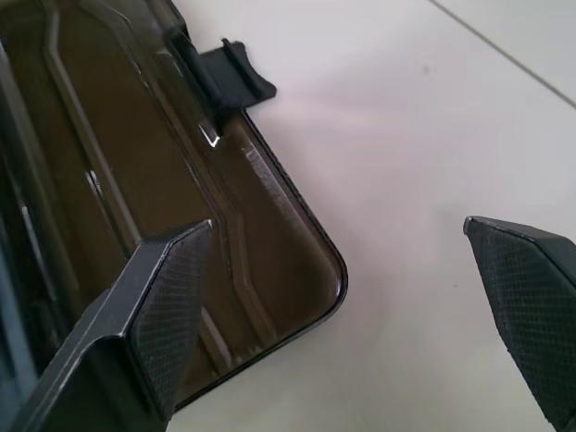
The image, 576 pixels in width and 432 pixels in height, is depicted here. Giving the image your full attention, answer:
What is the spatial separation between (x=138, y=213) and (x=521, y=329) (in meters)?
0.118

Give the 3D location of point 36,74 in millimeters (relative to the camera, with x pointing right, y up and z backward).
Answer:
(-111, 62, -157)

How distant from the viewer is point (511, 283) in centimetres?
8.0

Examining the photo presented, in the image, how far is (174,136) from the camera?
0.144 m

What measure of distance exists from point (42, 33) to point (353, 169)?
15.4 cm

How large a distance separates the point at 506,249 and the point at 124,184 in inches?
4.86

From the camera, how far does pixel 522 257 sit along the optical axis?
0.076 metres

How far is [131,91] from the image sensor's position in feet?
0.497

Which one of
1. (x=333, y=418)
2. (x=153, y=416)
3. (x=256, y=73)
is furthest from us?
(x=256, y=73)

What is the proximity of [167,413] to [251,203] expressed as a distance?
0.249ft

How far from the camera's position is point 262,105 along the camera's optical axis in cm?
15.8

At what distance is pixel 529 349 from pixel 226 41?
156 mm

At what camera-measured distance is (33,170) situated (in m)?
0.136

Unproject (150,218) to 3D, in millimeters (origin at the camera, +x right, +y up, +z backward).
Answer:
(-49, -1, -129)

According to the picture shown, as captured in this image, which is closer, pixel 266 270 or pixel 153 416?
pixel 153 416

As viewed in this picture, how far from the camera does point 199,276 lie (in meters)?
0.091

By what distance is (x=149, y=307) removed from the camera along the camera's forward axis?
6.3 cm

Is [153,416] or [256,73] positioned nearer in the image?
[153,416]

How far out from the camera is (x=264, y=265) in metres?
0.123

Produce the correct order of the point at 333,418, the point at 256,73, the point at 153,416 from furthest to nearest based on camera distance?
the point at 256,73 → the point at 333,418 → the point at 153,416

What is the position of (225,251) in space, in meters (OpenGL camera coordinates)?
(-0.021, -0.012, -0.125)

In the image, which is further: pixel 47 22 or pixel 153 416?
pixel 47 22
